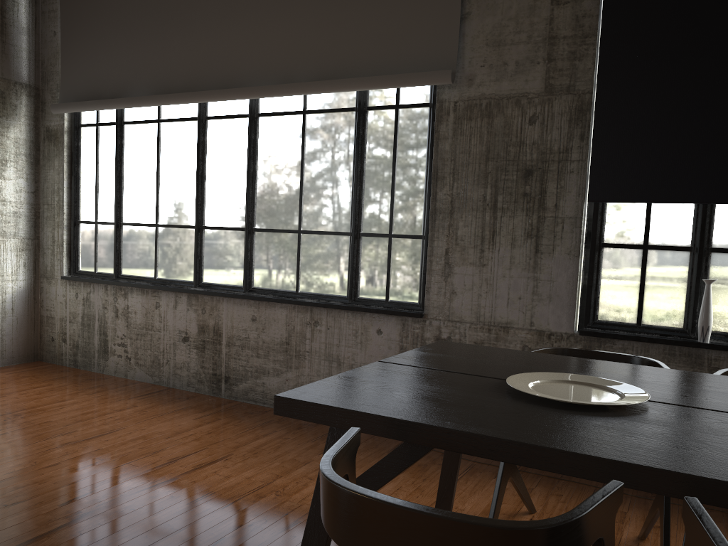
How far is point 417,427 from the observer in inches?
76.2

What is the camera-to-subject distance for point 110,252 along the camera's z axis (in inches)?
264

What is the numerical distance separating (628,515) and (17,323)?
20.7 feet

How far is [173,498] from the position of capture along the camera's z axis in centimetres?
367

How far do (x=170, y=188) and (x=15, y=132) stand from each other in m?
1.97

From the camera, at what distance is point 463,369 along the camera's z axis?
2799mm

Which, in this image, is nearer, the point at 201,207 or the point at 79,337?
the point at 201,207

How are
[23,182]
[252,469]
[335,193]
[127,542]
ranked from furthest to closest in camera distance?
[23,182]
[335,193]
[252,469]
[127,542]

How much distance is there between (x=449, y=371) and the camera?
274 cm

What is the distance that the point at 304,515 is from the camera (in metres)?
3.52

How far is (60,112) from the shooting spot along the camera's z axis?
662 cm

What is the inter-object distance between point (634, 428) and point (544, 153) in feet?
9.46

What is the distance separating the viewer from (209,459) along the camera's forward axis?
170 inches

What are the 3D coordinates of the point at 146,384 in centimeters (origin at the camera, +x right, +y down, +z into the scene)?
(-218, 92, 631)

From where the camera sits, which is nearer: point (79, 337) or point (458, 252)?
point (458, 252)

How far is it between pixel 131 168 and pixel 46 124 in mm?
1300

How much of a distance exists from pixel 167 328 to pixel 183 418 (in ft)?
4.22

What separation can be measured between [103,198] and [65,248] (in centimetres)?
75

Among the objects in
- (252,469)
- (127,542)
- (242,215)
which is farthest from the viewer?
(242,215)

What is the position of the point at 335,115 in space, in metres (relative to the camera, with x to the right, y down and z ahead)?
(-0.24, -1.51, 5.35)

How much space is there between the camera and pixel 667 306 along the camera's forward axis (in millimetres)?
4244

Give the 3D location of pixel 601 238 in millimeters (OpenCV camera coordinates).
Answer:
(1658, -383, 4406)

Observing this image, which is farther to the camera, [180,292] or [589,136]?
[180,292]
